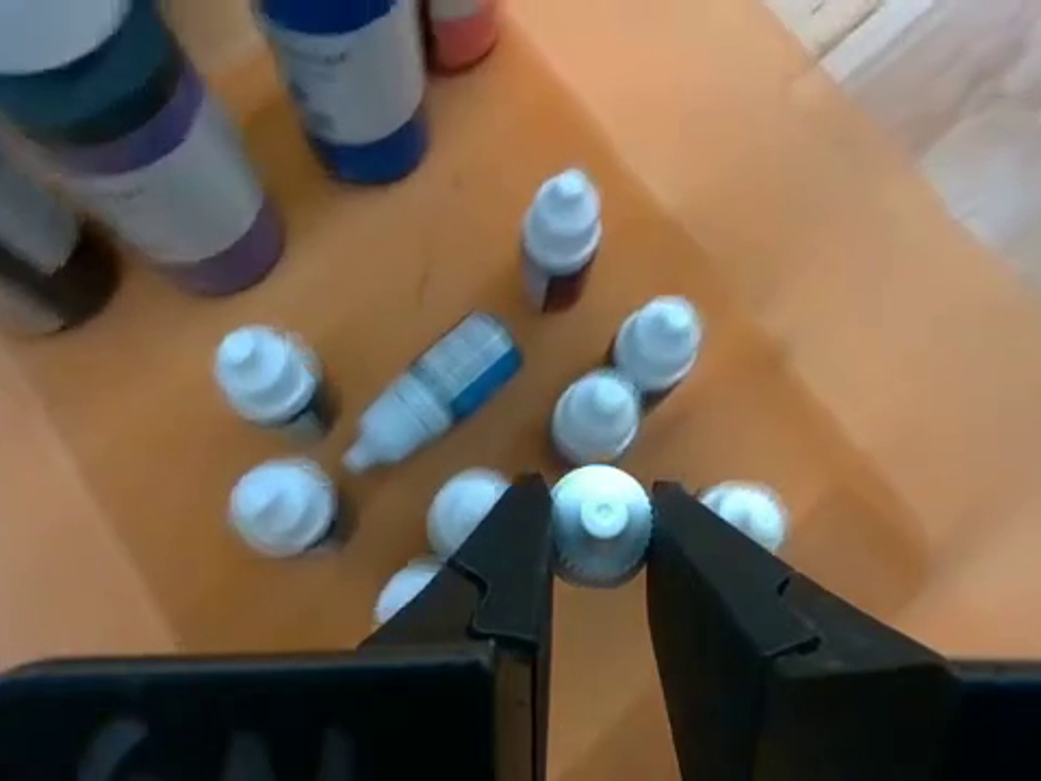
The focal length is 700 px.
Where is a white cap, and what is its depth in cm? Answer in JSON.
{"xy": [14, 35], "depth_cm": 10.2}
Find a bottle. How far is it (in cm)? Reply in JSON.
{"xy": [76, 63], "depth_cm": 11.0}
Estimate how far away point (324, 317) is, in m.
0.184
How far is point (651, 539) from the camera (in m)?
0.095
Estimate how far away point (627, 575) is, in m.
0.098
